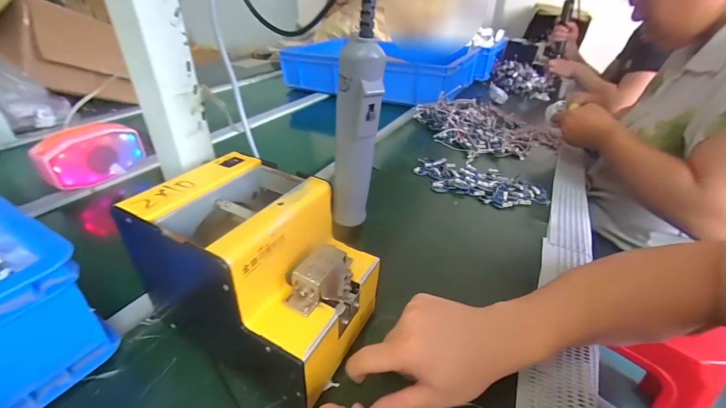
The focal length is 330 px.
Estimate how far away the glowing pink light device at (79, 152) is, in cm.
55.8
